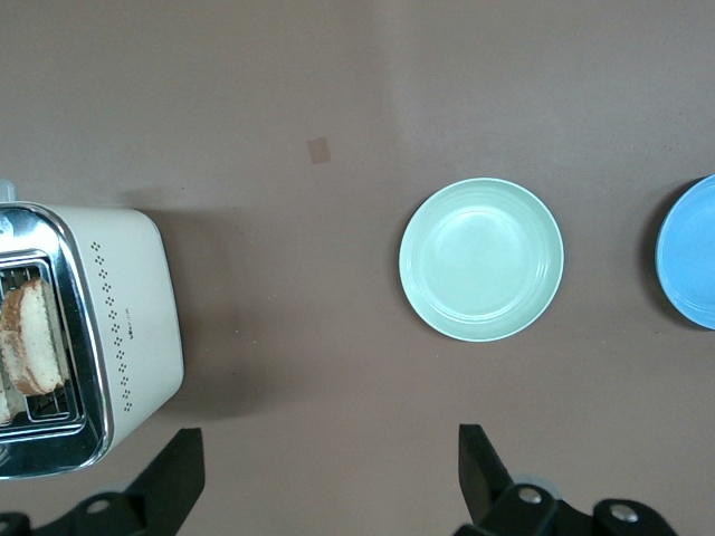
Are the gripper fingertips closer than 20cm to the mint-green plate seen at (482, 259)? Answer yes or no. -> no
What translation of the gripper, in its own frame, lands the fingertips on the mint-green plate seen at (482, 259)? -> right by 16.0cm, up by 4.6cm and forward by 37.9cm
